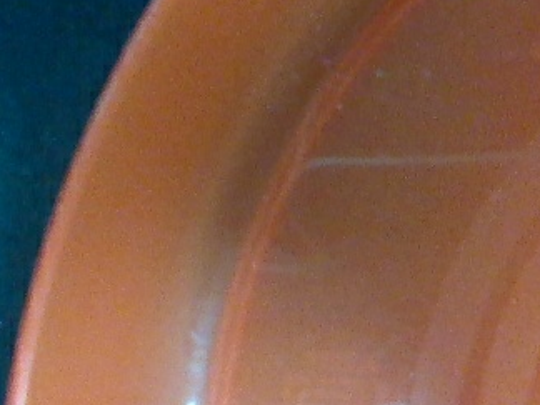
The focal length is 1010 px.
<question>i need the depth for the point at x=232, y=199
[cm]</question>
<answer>Roughly 10.6 cm from the viewpoint.</answer>
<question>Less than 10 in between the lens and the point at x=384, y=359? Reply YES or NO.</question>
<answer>YES</answer>
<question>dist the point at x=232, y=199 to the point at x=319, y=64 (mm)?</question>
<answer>That's roughly 17 mm.</answer>
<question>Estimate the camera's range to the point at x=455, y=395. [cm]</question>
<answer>Its depth is about 10.7 cm.</answer>
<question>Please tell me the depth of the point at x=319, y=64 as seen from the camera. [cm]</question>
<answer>10.6 cm, roughly.</answer>
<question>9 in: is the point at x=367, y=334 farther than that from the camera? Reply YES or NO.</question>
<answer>NO</answer>
